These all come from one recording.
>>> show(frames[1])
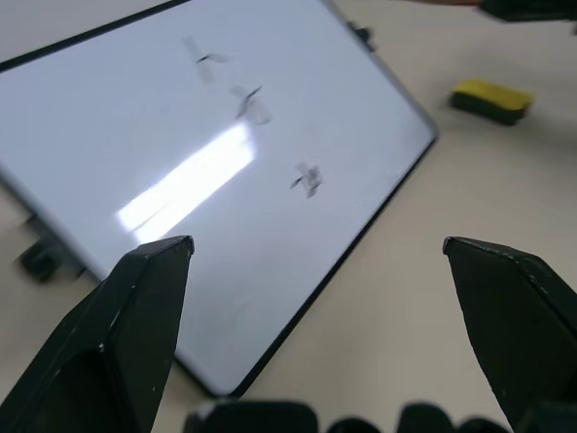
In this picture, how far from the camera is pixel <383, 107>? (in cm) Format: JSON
{"estimate_cm": 31.1}

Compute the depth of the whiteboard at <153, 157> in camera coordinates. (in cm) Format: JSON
{"estimate_cm": 20.0}

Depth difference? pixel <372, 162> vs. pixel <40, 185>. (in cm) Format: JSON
{"estimate_cm": 11.4}

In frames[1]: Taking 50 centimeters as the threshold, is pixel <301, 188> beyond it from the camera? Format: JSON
{"estimate": false}

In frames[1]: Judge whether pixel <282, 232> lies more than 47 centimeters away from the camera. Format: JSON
{"estimate": false}

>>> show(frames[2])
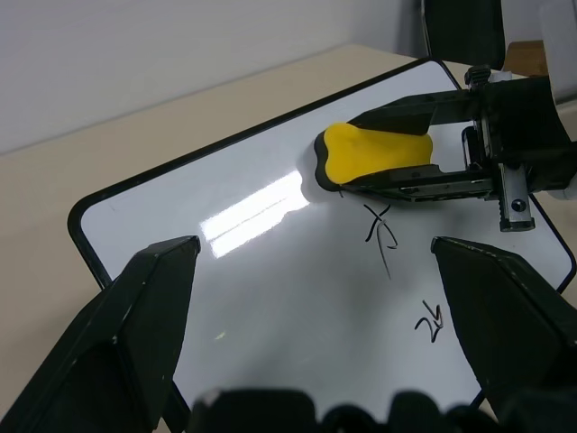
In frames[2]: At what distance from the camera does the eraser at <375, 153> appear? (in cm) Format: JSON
{"estimate_cm": 19.5}

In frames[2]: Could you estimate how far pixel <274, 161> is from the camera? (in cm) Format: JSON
{"estimate_cm": 19.1}

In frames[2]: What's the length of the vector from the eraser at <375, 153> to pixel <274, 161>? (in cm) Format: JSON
{"estimate_cm": 5.6}

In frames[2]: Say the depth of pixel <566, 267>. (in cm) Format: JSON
{"estimate_cm": 25.1}

